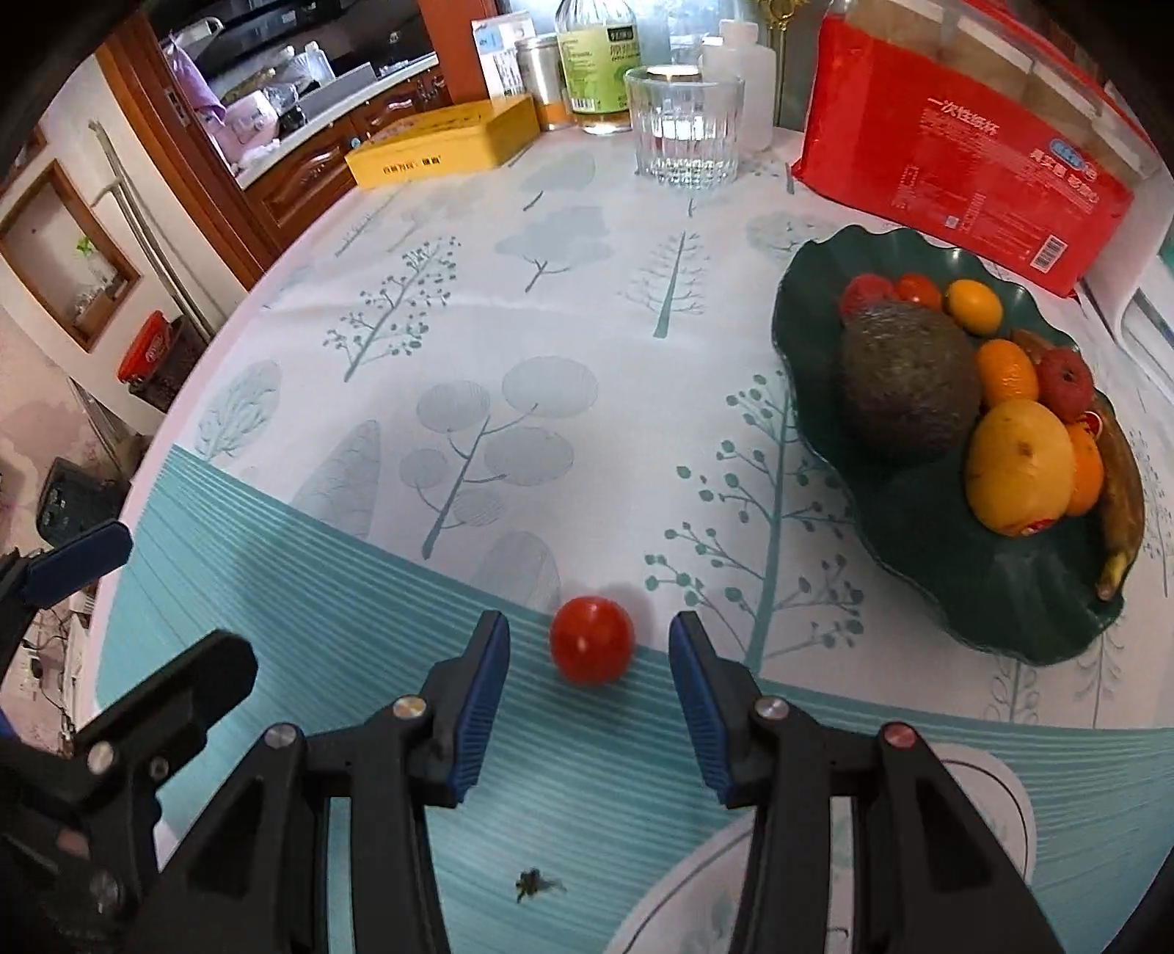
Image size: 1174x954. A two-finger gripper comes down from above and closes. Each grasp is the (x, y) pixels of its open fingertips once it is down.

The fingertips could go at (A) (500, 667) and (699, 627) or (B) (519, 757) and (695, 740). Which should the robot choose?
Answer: A

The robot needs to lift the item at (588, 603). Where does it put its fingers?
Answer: [[550, 702], [643, 586]]

